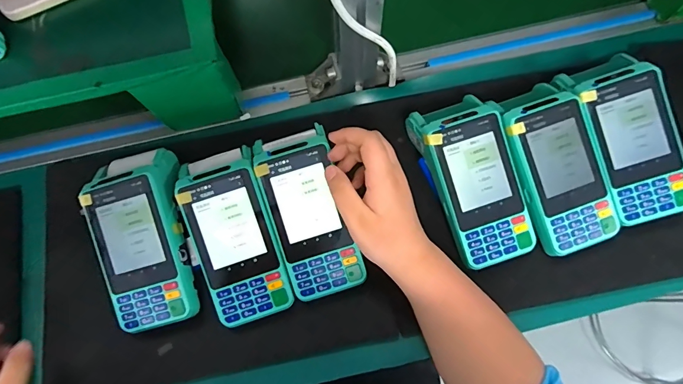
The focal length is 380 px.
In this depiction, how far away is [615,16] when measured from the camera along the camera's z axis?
0.485 m

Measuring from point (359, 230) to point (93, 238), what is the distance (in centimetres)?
25.8

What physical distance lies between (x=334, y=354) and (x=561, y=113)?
1.067ft

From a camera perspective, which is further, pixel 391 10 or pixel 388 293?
pixel 391 10

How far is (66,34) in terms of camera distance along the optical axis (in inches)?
15.31

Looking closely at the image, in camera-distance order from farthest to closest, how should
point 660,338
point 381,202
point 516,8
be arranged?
point 660,338, point 516,8, point 381,202

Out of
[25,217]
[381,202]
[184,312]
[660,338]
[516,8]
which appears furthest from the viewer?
[660,338]

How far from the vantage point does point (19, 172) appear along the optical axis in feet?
1.442

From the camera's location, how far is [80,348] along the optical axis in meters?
0.361

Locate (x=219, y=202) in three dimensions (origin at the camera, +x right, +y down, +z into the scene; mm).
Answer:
(-116, 10, 358)

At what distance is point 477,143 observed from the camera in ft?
1.196

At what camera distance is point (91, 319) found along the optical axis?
360 millimetres

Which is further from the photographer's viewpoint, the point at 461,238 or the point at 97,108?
the point at 97,108

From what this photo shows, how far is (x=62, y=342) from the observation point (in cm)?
36.4

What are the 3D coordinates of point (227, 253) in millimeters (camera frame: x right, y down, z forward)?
(-109, 59, 359)

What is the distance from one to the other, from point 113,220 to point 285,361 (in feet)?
0.705

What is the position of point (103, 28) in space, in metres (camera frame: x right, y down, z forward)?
(-0.254, -0.174, 0.401)

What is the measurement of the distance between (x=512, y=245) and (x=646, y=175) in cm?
15.1

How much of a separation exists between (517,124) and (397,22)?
2.044 feet

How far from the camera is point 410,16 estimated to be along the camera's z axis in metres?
0.876

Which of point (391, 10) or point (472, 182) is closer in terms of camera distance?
point (472, 182)

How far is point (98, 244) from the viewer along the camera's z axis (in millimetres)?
359

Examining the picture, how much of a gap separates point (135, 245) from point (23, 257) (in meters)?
0.152
